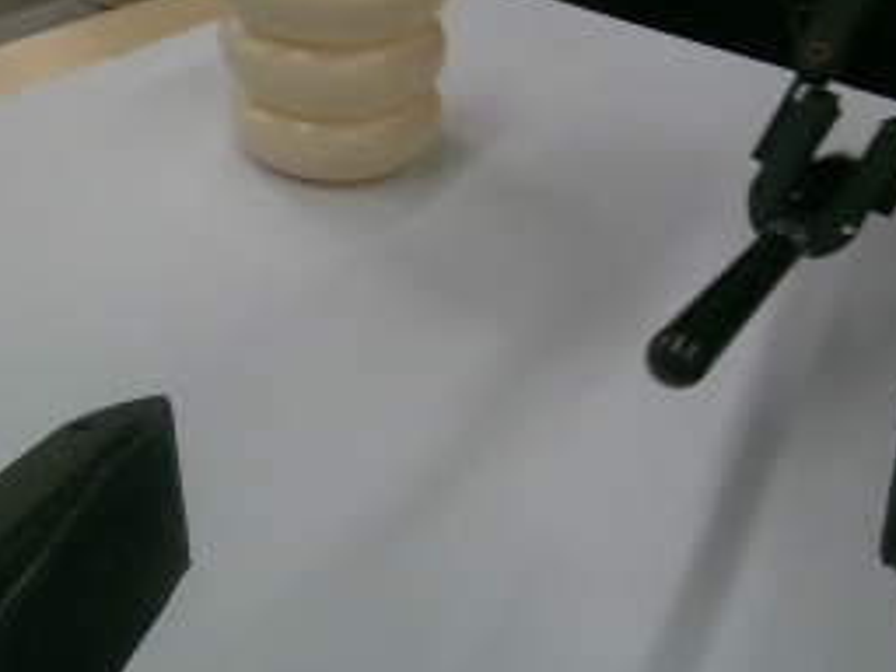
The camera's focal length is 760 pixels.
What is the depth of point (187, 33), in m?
0.470
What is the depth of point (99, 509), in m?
0.070
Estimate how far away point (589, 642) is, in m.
0.210
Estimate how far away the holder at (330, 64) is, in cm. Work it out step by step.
Physical size ~ 9.3 cm
Edges: (229, 70), (439, 70)
Apparent size = 439 - 229 = 210 px
Depth = focal length * physical size / apparent size = 760 * 9.3 / 210 = 33.7 cm
